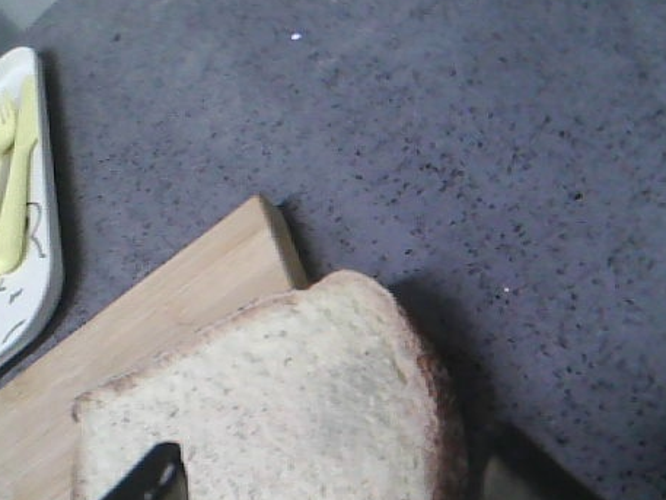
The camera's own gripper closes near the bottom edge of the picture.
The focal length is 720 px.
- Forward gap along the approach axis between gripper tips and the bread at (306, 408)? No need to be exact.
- Looks like 3 in.
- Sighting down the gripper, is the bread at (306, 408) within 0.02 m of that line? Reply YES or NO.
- NO.
